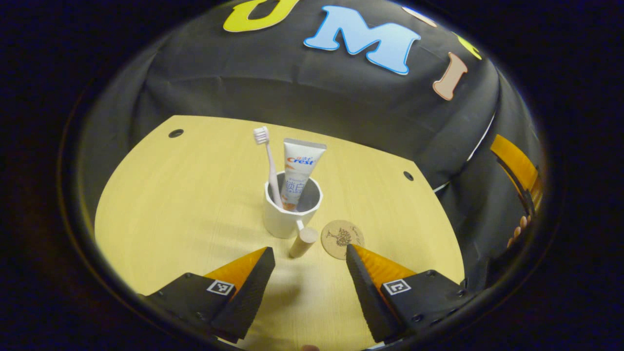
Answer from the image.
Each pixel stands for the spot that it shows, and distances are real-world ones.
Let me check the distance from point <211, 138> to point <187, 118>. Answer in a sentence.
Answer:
I'd say 0.290 meters.
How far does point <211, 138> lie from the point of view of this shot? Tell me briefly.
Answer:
0.419 meters, roughly.
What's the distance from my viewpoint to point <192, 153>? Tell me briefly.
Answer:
Looks like 0.347 meters.
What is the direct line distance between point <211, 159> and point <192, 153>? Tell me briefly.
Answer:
Around 0.076 meters.
